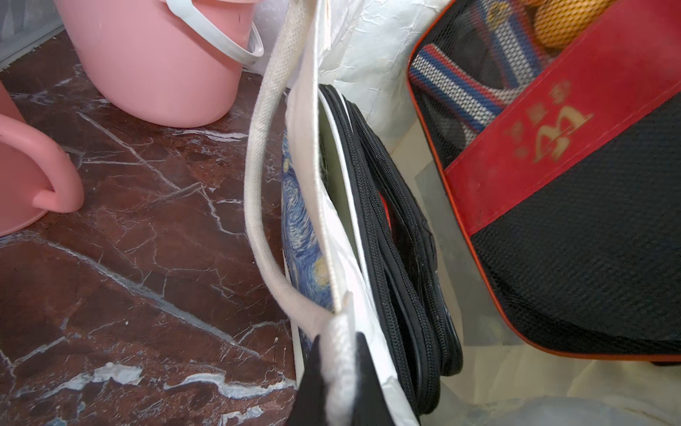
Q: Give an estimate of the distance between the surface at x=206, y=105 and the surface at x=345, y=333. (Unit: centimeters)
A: 33.3
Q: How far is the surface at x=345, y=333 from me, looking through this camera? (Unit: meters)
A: 0.073
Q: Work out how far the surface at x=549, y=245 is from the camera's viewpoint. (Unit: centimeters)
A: 14.9
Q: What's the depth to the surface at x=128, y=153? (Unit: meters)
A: 0.280
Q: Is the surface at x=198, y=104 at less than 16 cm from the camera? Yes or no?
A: No.
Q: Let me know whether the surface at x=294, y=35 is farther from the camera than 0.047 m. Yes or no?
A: Yes.
